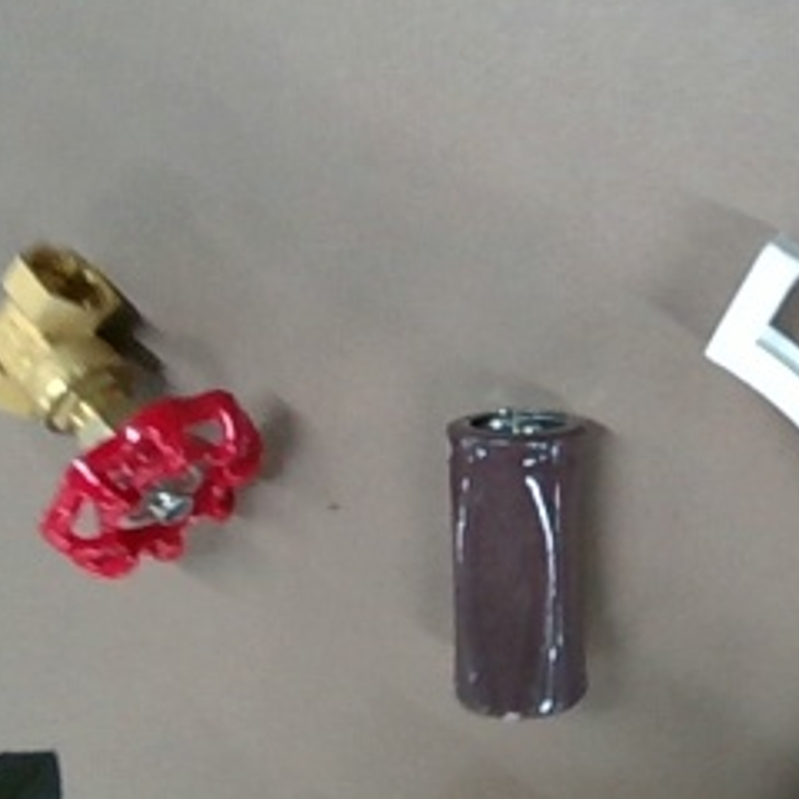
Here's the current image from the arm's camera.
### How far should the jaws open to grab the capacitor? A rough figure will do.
Roughly 1 in.

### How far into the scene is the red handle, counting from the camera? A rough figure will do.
Roughly 11 in.

